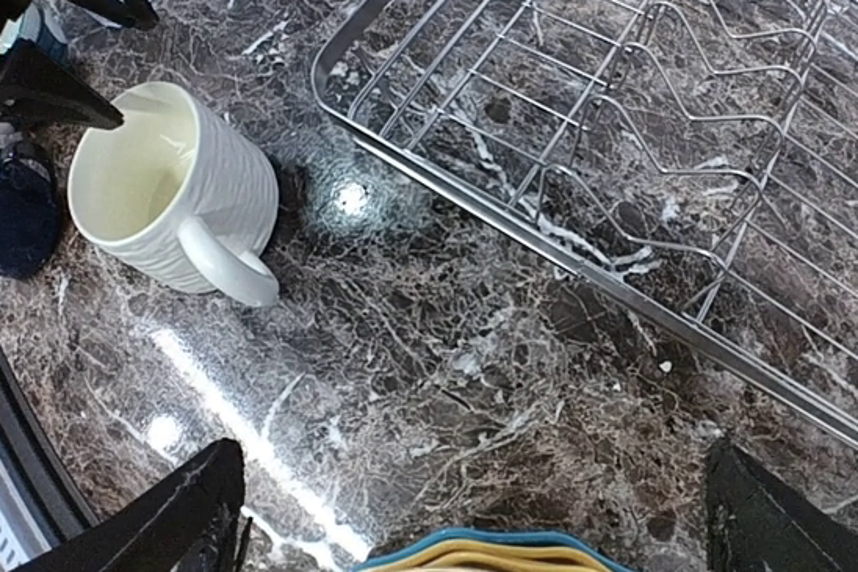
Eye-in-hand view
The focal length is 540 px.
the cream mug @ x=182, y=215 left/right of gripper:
Left
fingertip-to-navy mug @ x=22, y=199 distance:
37 cm
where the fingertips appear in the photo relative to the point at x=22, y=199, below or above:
Below
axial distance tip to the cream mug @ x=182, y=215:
14 cm
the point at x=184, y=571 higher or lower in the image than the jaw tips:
Lower
